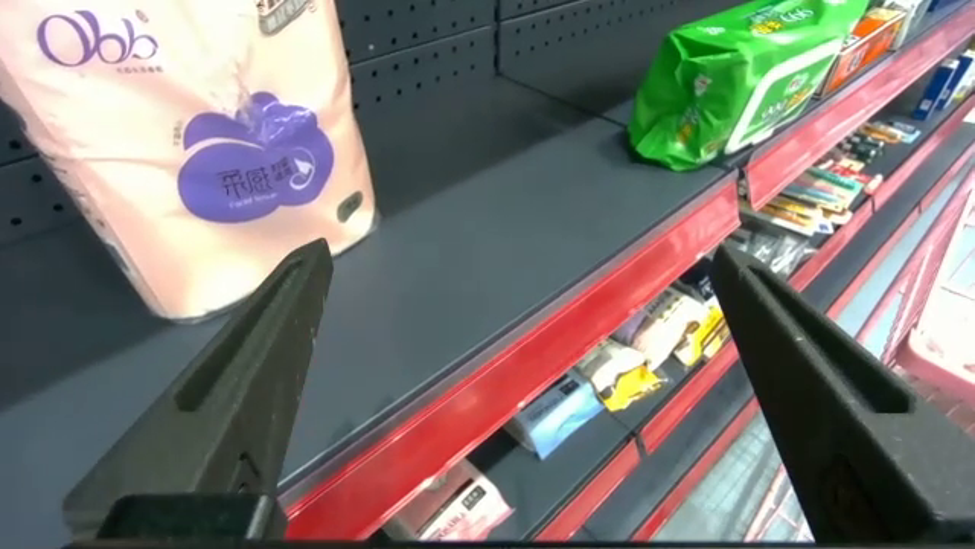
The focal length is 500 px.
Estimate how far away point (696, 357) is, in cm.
79.1
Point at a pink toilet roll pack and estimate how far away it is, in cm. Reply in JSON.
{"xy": [214, 153], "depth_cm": 25.8}
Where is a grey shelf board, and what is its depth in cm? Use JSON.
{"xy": [503, 229], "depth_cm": 36.6}
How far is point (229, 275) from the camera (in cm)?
30.4
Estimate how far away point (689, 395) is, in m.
0.778
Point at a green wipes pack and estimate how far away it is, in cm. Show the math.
Pixel: (748, 84)
Endpoints: (630, 120), (851, 32)
Size in pixels = √((851 − 630)² + (120 − 32)²) = 238 px
True size ≈ 18.7 cm
Distance = focal length × true size / size in pixels = 500 × 18.7 / 238 = 39.3 cm
